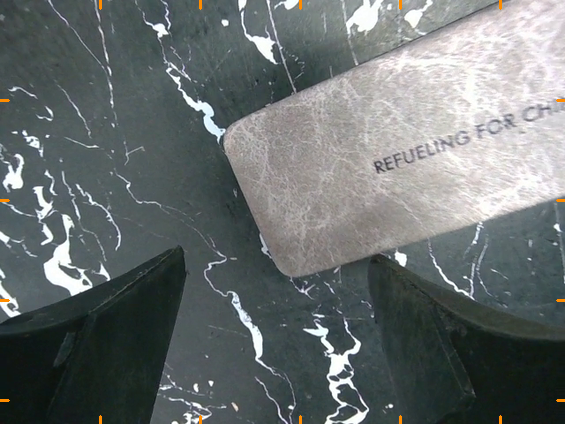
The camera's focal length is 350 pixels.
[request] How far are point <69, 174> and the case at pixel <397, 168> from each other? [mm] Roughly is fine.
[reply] 160
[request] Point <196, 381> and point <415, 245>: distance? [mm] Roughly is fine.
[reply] 160
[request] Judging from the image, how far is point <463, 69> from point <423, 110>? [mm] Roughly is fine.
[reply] 16
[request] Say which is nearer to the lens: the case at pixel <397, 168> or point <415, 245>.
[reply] case at pixel <397, 168>
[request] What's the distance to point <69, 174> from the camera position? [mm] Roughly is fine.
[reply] 177
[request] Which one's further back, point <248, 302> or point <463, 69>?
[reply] point <248, 302>
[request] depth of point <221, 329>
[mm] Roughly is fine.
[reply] 203
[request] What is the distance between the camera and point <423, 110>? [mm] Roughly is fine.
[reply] 112
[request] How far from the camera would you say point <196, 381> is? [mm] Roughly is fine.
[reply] 222
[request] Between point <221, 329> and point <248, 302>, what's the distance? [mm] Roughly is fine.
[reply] 27
